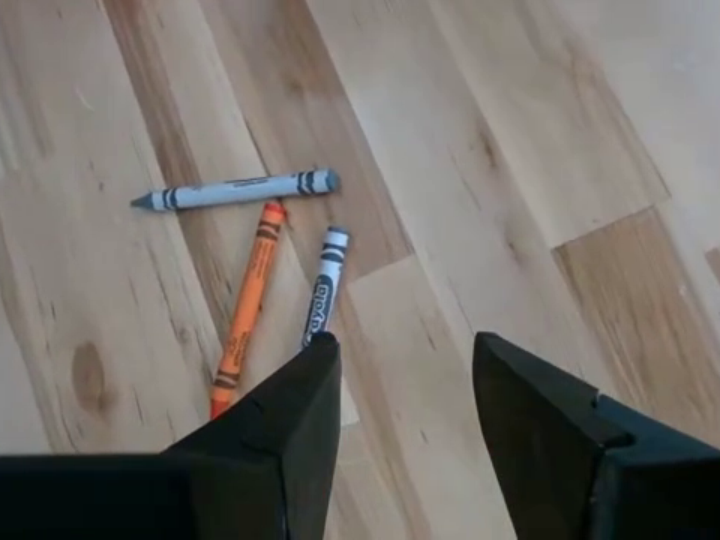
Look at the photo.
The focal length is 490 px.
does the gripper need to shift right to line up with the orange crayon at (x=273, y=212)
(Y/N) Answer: N.
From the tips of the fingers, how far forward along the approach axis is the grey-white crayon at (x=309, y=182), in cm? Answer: Approximately 9 cm.
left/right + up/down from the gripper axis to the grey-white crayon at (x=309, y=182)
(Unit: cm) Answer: Left: 3 cm and up: 2 cm.
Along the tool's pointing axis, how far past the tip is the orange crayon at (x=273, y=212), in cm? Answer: Approximately 9 cm.
